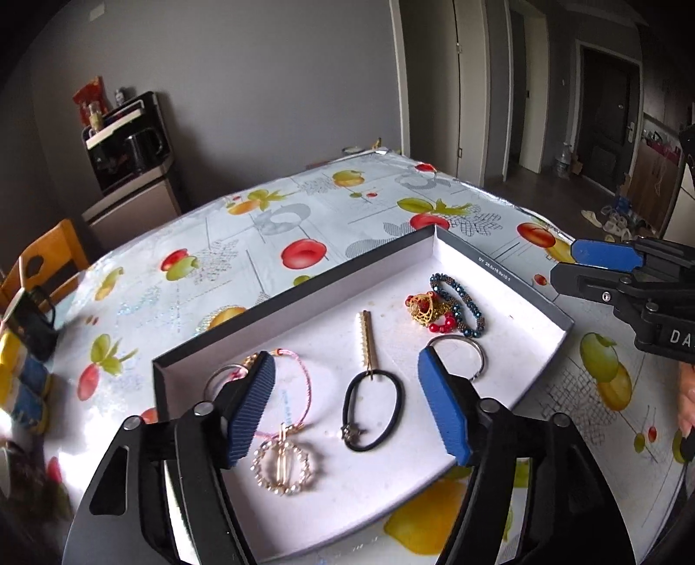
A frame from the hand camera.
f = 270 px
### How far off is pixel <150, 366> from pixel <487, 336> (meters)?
0.325

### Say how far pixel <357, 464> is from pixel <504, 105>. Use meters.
2.608

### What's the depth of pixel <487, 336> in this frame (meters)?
0.201

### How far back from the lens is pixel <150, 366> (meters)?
0.213

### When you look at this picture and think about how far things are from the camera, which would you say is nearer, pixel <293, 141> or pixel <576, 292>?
pixel <576, 292>

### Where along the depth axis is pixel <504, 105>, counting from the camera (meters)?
1.611

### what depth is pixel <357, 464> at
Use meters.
0.144

